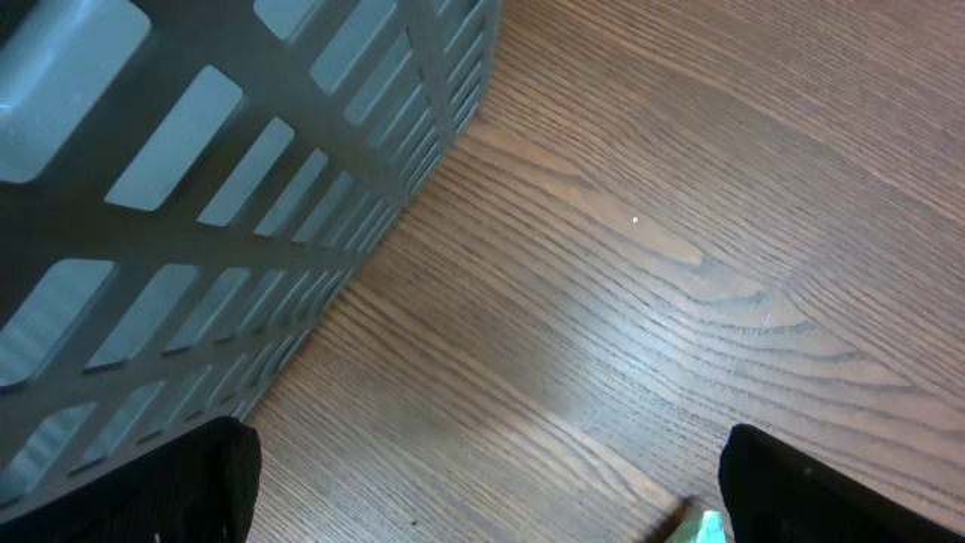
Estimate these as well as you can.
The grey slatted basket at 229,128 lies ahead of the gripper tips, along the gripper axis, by 3.3 cm.
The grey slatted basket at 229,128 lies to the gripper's left.
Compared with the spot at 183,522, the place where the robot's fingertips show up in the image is higher.
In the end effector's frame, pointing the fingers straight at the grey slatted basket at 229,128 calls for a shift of 5.2 cm to the left and 5.4 cm up.
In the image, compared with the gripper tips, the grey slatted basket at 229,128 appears higher.
